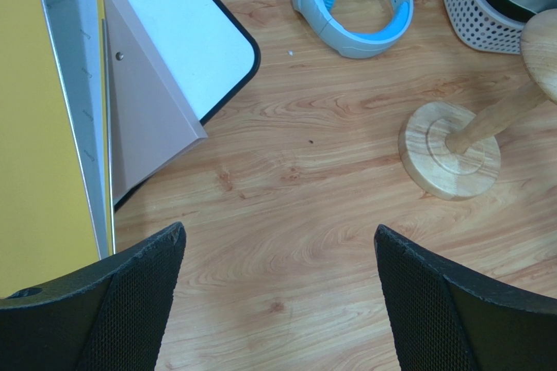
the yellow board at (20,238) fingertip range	27.6 cm
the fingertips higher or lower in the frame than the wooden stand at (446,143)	Lower
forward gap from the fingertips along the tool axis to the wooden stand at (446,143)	27.7 cm
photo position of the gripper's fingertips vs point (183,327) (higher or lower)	Higher
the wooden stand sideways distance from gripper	Right: 23.6 cm
